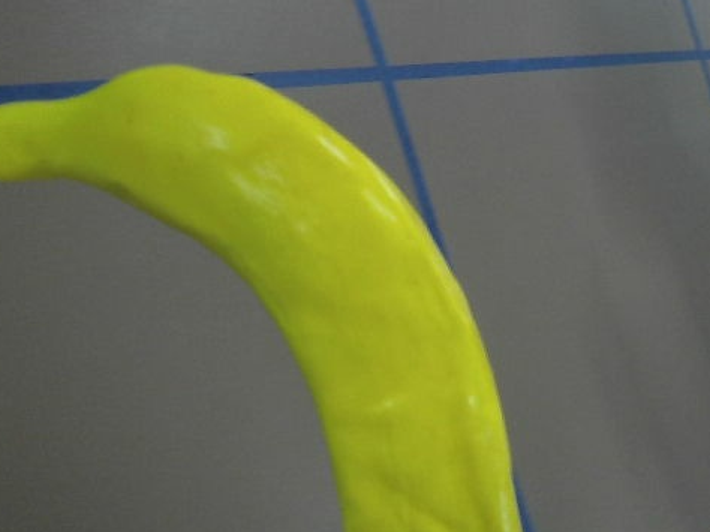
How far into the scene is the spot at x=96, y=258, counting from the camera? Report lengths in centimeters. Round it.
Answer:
approx. 34 centimeters
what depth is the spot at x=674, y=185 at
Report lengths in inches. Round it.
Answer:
approx. 23 inches
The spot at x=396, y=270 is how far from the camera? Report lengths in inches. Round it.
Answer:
approx. 5 inches
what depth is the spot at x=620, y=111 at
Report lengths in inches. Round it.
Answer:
approx. 23 inches
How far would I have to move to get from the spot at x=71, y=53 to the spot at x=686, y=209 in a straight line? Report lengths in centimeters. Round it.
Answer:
approx. 50 centimeters
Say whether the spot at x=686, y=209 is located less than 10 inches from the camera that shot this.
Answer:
no
